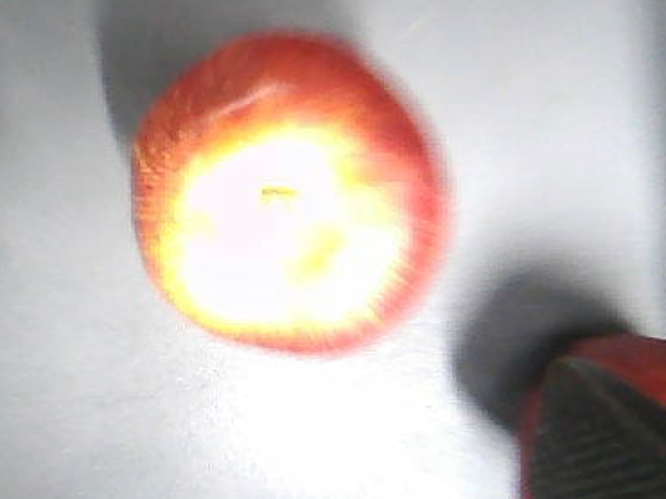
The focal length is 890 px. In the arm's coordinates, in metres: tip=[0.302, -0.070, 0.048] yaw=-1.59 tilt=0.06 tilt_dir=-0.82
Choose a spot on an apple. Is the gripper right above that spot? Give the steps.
Apple: pixel (288, 196)
Where the gripper would land: (198, 253)
Offset right in the picture ≈ 0.018 m
Offset up in the picture ≈ 0.012 m
Picture right, in the arm's axes = (cos(yaw), sin(yaw)) = (cos(-1.59), sin(-1.59)) = (-0.019, -1.000)
Picture up, in the arm's axes = (-sin(yaw), cos(yaw)) = (1.000, -0.019)
Move = offset right * picture right + offset up * picture up = 0.018 * (-0.019, -1.000) + 0.012 * (1.000, -0.019) = (0.012, -0.018) m
Target = tip + move = (0.302, -0.070) + (0.012, -0.018) = (0.314, -0.088) m
Distance to move = sqrt(0.012^2 + (-0.018)^2) = 0.022 m
Lined up (within 0.02 m)? 0.022 >= 0.02, so no
